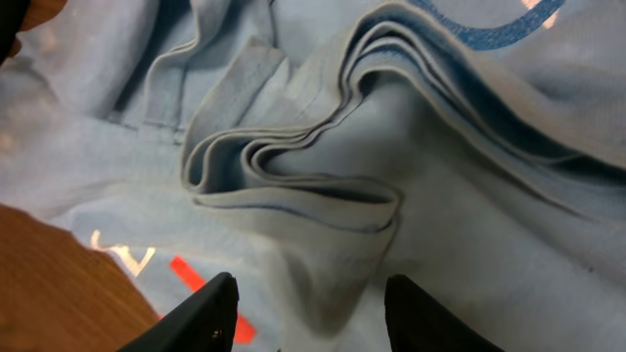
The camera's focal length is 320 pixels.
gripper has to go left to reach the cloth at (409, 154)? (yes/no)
no
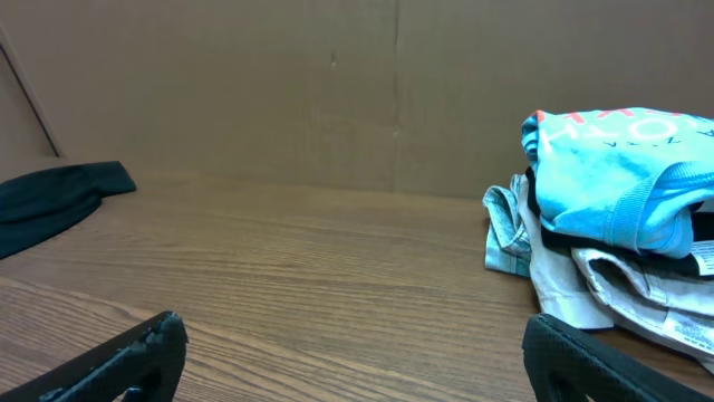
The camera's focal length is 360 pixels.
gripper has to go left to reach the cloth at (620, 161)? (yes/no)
no
